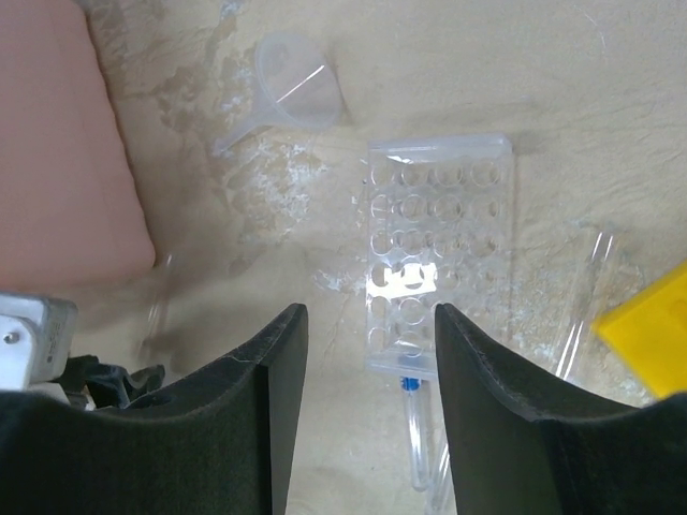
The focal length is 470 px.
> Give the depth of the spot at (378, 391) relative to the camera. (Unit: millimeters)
approx. 308 mm
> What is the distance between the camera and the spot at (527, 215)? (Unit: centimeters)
approx. 25.7 cm
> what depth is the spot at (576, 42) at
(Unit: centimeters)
approx. 24.0 cm
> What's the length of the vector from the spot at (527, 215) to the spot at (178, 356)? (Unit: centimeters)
approx. 29.5 cm
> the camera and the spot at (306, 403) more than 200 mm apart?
yes
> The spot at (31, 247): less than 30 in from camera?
yes
